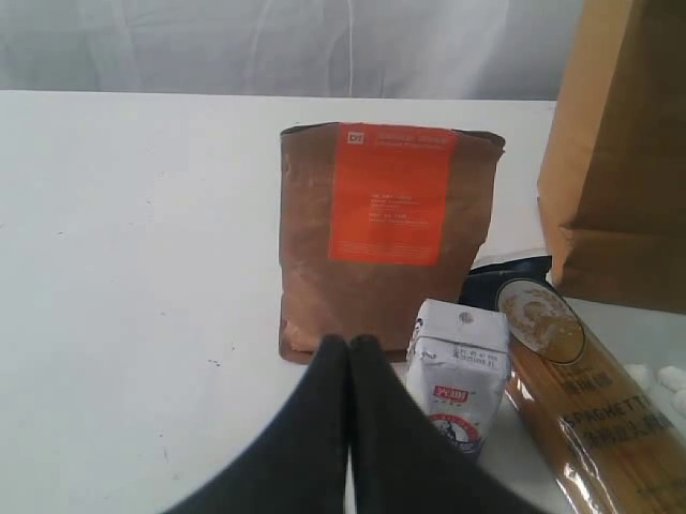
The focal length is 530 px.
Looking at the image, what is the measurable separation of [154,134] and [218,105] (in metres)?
0.106

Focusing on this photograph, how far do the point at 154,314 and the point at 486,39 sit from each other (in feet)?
1.920

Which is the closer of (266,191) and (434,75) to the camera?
(266,191)

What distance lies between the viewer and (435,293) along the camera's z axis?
0.332m

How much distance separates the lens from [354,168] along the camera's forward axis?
0.966ft

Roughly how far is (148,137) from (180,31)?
0.663 feet

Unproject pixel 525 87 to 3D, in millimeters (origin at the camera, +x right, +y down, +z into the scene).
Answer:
(269, -214, 778)

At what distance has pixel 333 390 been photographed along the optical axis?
0.091 meters

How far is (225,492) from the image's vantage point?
2.47 inches

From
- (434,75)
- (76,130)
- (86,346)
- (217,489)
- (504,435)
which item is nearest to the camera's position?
(217,489)

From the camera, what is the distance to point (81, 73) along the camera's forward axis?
2.530ft

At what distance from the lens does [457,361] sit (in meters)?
0.251

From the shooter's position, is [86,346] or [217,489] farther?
[86,346]

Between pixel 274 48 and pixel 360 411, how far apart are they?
72.6 cm

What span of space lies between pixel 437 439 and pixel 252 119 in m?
0.633

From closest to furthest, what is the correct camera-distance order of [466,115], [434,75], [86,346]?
[86,346] < [466,115] < [434,75]

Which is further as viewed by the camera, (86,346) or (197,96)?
(197,96)

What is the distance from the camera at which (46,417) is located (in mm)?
325

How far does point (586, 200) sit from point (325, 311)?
209mm

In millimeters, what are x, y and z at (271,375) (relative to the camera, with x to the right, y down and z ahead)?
(-47, 96, 357)

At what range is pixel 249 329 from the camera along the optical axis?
389mm

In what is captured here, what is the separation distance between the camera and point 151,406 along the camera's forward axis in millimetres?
334

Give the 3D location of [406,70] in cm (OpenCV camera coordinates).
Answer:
(9.3, -23.6, 76.4)
